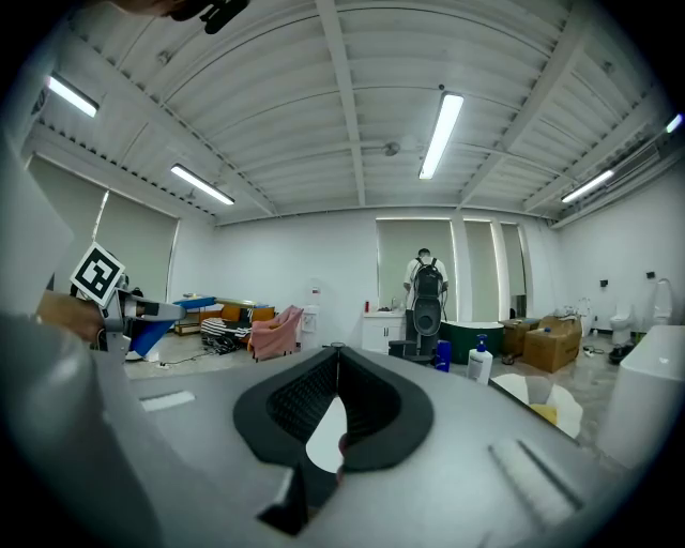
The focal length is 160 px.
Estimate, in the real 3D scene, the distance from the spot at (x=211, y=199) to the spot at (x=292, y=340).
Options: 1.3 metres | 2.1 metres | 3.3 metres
3.3 metres

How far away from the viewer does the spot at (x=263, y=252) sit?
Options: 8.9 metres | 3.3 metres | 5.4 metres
3.3 metres

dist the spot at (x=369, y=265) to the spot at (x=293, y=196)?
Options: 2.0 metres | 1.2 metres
2.0 metres

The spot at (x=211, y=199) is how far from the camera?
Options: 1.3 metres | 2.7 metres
2.7 metres

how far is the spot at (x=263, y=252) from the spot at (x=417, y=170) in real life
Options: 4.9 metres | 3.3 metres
3.3 metres

